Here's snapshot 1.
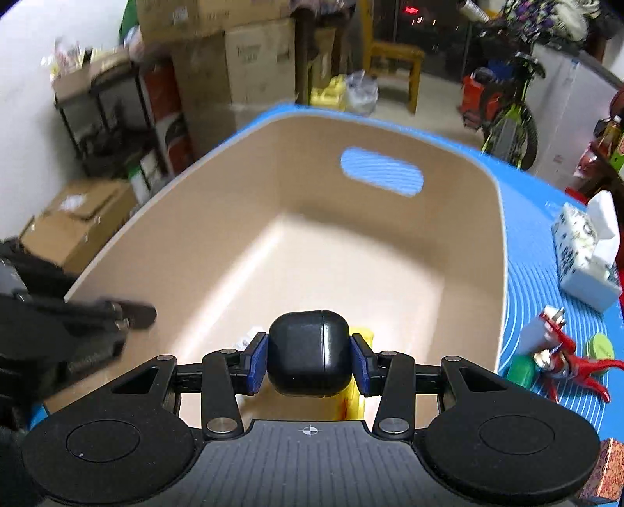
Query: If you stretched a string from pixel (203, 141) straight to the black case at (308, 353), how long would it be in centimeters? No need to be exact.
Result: 105 cm
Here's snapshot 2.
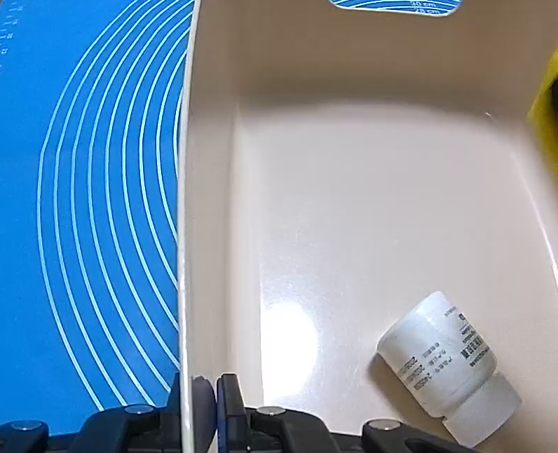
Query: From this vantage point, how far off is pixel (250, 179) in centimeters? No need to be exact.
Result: 28 cm
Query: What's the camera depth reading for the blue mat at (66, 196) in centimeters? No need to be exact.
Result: 27 cm
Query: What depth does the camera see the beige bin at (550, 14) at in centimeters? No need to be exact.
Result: 25 cm
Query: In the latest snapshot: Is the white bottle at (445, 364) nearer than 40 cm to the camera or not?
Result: yes
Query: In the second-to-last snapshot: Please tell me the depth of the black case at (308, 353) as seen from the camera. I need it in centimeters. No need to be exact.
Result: 13 cm
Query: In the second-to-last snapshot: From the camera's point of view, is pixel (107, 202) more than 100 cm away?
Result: no
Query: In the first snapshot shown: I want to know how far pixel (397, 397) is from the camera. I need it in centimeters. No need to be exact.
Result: 7 cm
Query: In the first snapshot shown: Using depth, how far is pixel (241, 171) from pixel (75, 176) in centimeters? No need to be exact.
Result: 112 cm
